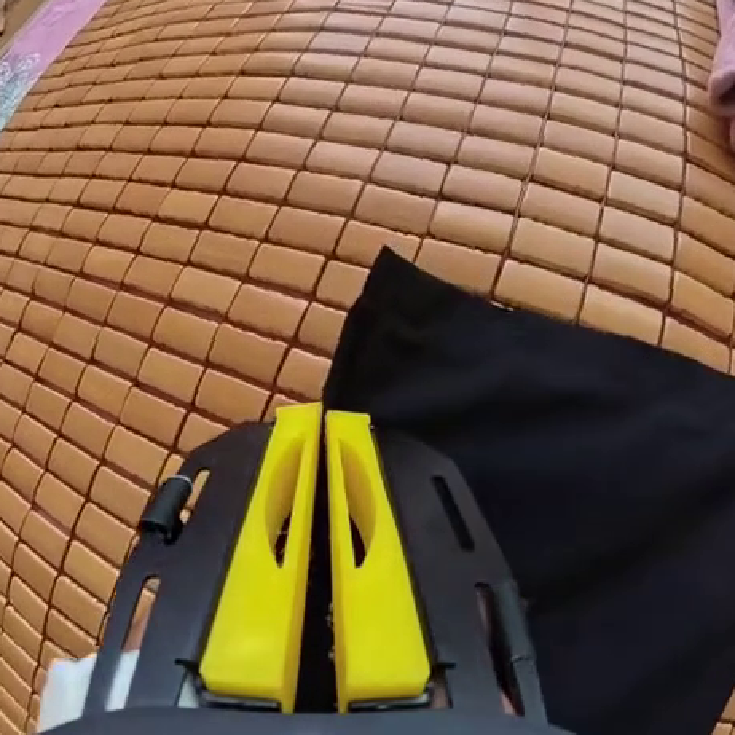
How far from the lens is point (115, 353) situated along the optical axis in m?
0.245

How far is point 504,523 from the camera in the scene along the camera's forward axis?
0.183 m

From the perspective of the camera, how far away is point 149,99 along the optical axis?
305mm

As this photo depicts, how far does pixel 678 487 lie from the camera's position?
0.568 feet

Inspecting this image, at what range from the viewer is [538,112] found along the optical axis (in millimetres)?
236

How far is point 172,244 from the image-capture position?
25.7 centimetres

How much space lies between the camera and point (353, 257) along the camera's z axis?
0.232 metres

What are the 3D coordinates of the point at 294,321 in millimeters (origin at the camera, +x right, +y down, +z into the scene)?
(-37, -24, 229)

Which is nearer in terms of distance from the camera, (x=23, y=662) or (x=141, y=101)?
(x=23, y=662)

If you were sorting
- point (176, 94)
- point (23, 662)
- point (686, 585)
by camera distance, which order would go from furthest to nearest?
1. point (176, 94)
2. point (23, 662)
3. point (686, 585)

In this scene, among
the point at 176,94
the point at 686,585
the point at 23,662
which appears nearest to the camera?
the point at 686,585

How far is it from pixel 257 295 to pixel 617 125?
0.234m

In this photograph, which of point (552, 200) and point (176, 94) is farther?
point (176, 94)

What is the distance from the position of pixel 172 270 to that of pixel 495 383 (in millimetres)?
193

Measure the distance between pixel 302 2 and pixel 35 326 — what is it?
33.1cm

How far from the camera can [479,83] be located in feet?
0.815

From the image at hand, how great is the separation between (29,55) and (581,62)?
62.5cm

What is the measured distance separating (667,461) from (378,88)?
266 millimetres

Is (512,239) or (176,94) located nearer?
(512,239)

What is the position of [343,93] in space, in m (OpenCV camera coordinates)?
(-0.012, -0.179, 0.265)

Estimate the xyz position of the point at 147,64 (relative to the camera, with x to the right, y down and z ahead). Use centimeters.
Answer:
(-18.7, -27.4, 32.0)

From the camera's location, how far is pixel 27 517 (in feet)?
0.750

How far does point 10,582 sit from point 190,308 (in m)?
0.227
